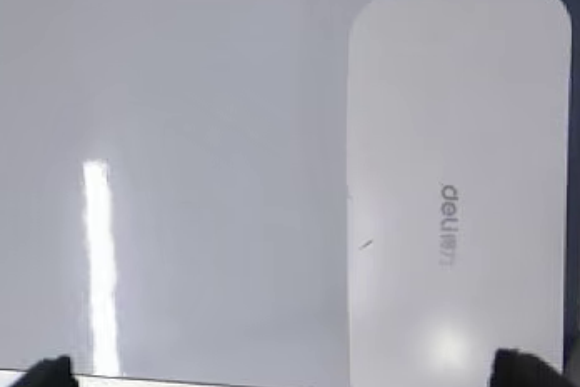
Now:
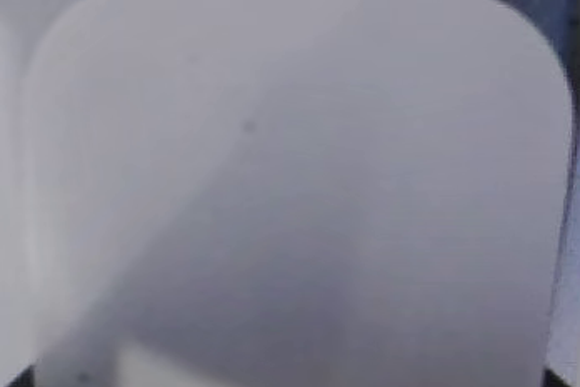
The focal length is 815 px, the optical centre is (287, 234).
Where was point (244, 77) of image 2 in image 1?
[429, 22]
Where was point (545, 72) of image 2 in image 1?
[555, 8]
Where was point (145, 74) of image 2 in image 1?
[391, 25]
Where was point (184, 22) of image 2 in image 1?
[406, 4]
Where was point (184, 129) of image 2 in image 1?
[405, 44]
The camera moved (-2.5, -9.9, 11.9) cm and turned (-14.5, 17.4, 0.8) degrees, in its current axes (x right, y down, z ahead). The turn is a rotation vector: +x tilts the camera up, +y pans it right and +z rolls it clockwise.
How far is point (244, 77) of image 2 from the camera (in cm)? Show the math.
Match in image 1: (429, 22)
Lens distortion: small
Corrected for the turn = (429, 22) rotated by (14.5, -17.4, -0.8) degrees = (175, -219)
Disparity in y = -219 - 77 = -296 px
Pixels from centre = -219 - 234 = -453 px
Depth = (focal length * move down - pixels from centre * move ahead) / disparity = (815 * (-9.9) - (-453) * 11.9) / (-296) = (-8068.5 - (-5390.7)) / (-296) = -2677.8 / (-296) = 9.0 cm
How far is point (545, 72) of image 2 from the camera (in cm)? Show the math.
Match in image 1: (555, 8)
Lens distortion: small
Corrected for the turn = (555, 8) rotated by (14.5, -17.4, -0.8) degrees = (307, -220)
Disparity in y = -220 - 72 = -292 px
Pixels from centre = -220 - 234 = -454 px
Depth = (focal length * move down - pixels from centre * move ahead) / disparity = (815 * (-9.9) - (-454) * 11.9) / (-292) = (-8068.5 - (-5402.6)) / (-292) = -2665.9 / (-292) = 9.1 cm
